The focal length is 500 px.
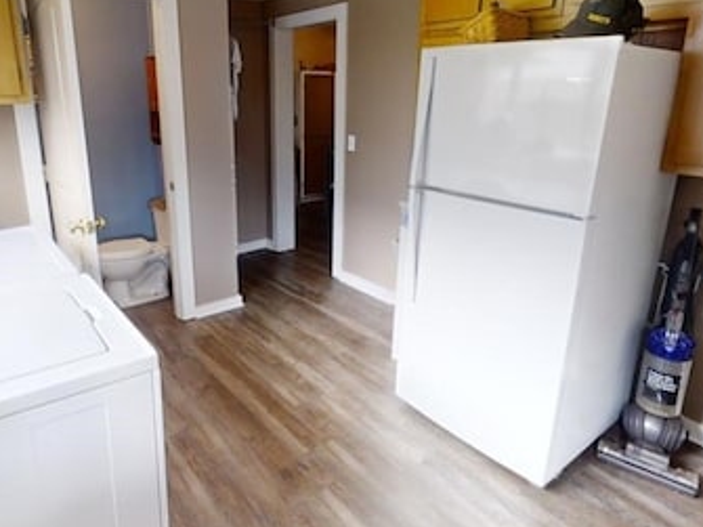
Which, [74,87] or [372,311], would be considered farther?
[372,311]

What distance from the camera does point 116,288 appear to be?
3.26m

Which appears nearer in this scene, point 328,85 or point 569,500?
point 569,500

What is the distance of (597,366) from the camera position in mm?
2036

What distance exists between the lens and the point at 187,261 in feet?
10.1

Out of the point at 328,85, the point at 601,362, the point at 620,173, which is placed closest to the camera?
the point at 620,173

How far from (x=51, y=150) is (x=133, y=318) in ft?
4.47

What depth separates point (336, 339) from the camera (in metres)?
3.11

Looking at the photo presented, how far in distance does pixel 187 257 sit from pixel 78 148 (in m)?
1.34

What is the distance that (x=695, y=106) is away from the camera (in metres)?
1.82

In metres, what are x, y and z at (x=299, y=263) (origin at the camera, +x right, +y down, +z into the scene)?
(-0.49, -0.02, 4.34)

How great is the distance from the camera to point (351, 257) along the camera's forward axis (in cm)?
385

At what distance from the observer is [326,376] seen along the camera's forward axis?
8.89ft

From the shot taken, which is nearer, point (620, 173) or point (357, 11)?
point (620, 173)

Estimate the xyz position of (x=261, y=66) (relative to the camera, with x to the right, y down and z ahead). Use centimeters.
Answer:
(-81, -172, 410)

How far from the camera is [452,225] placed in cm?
203

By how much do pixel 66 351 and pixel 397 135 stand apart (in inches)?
100

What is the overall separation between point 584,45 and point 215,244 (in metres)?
2.39

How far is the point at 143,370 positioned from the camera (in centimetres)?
114

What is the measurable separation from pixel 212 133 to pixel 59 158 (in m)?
1.11

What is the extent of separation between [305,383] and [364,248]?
1.35 m

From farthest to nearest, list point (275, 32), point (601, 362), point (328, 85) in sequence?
point (328, 85)
point (275, 32)
point (601, 362)

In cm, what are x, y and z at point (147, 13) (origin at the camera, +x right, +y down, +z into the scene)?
(-154, -187, 341)
